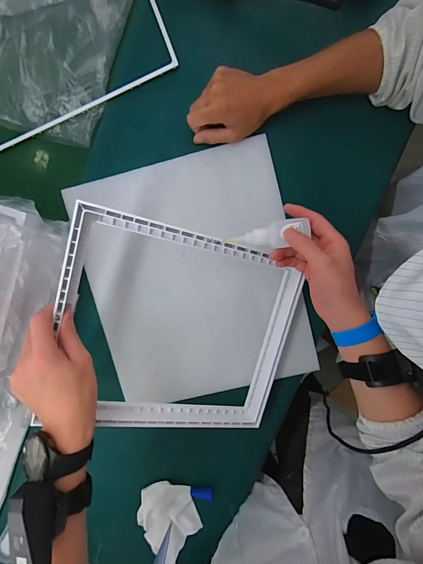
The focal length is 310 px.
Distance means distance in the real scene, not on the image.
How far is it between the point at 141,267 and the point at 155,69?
0.955 ft

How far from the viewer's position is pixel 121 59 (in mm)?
464

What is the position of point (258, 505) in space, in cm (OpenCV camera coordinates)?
(7.4, 35.2, 48.7)

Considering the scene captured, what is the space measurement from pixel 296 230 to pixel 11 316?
0.355 m

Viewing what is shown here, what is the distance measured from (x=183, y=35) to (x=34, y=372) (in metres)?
0.484

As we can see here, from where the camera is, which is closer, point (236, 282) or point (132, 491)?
point (236, 282)

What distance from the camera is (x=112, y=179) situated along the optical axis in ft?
1.542

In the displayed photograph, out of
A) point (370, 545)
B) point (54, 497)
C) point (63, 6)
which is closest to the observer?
point (54, 497)

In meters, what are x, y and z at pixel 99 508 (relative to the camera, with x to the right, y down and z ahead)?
(-0.199, 0.403, 0.549)

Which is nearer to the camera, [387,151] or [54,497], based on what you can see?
[54,497]

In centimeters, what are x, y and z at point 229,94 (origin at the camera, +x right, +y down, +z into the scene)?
(2.4, -24.8, 40.9)

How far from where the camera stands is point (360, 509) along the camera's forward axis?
16.09 inches

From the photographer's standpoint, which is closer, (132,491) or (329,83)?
(329,83)

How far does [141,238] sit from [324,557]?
0.490 metres

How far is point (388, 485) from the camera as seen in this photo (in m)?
0.341

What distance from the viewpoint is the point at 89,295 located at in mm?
498

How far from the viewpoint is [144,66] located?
1.502ft

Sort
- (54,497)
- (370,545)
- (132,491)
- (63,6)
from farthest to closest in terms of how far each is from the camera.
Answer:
(132,491), (63,6), (370,545), (54,497)

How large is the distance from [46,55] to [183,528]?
0.797 m

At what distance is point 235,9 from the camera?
0.439 meters

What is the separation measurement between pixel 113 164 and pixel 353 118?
0.374 meters

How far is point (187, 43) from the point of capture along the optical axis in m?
0.443

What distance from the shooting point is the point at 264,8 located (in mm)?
438
